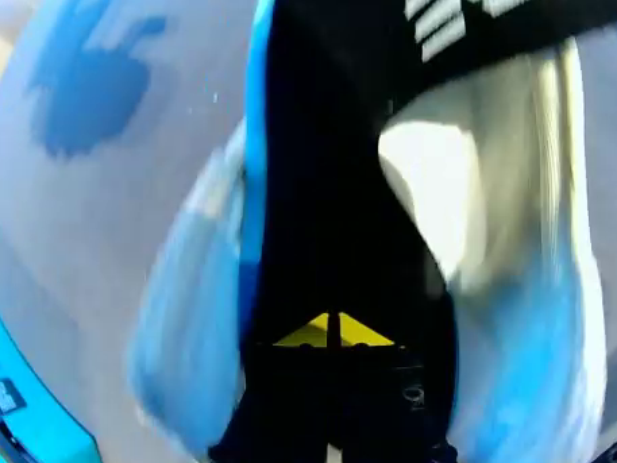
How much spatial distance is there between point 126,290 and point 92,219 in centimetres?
6.0

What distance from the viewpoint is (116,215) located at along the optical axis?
0.525 ft

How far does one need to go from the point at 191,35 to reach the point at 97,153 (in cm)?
11.0

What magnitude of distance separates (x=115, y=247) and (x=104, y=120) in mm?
98

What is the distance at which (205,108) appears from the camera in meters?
0.150

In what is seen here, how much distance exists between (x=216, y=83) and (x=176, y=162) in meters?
0.054

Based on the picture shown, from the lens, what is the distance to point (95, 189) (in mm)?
165

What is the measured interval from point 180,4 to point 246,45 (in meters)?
0.097

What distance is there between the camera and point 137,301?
156mm

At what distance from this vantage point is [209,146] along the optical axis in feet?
0.488

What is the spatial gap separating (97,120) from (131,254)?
11.5cm

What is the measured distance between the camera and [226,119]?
14.8cm

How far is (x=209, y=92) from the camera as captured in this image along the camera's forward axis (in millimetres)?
150

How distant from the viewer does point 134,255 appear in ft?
0.513

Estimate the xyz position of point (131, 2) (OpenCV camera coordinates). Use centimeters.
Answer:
(-19.0, -22.3, 17.5)

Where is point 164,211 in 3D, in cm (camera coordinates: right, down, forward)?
(-8.5, -1.0, 15.3)

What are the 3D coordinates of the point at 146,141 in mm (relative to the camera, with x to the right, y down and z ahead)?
(-107, -55, 157)

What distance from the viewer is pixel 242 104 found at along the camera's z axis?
0.146 metres
